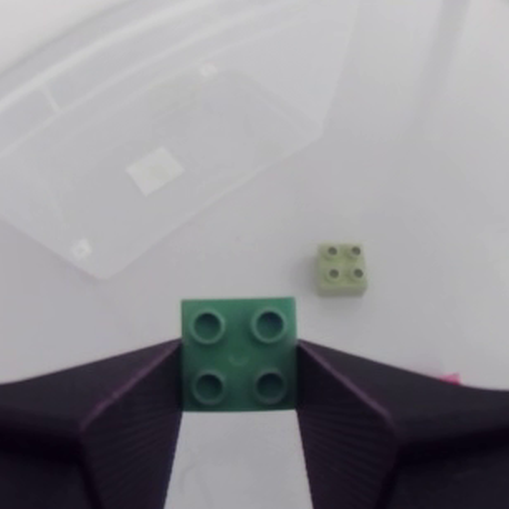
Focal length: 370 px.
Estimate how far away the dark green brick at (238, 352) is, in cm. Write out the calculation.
True size: about 2.9 cm
Edges: (238, 299), (238, 410)
Apparent size = 410 - 299 = 111 px
Distance = focal length * true size / apparent size = 370 * 2.9 / 111 = 9.7 cm
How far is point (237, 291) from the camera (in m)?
0.257
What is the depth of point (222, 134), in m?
0.323
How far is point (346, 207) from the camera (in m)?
0.280
